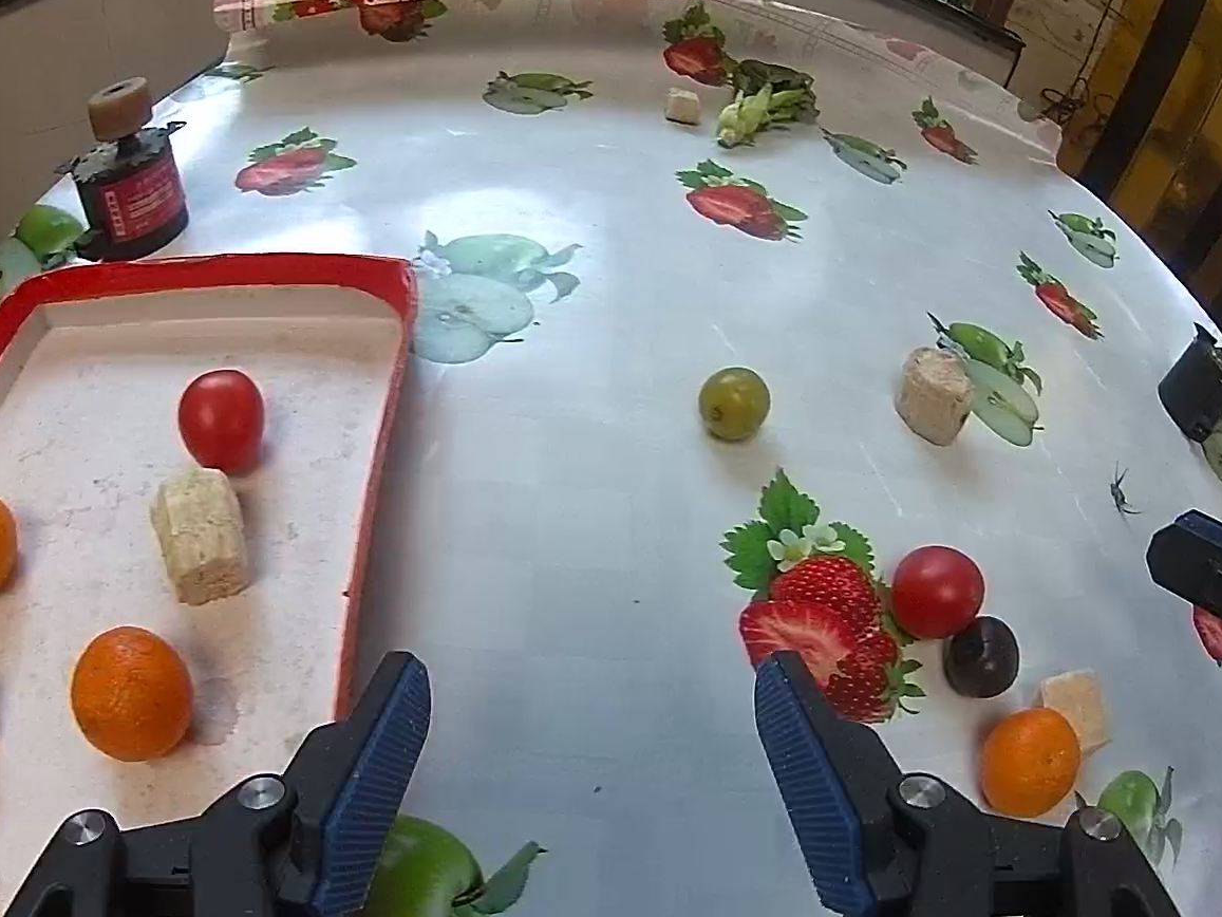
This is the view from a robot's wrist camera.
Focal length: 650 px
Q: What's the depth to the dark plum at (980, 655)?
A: About 179 millimetres from the camera.
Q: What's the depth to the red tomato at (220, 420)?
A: About 183 millimetres from the camera.
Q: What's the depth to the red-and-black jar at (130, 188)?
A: About 235 millimetres from the camera.
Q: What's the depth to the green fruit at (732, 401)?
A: About 223 millimetres from the camera.
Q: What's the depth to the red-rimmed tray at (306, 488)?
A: About 201 millimetres from the camera.
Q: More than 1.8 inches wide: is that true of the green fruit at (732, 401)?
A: nope
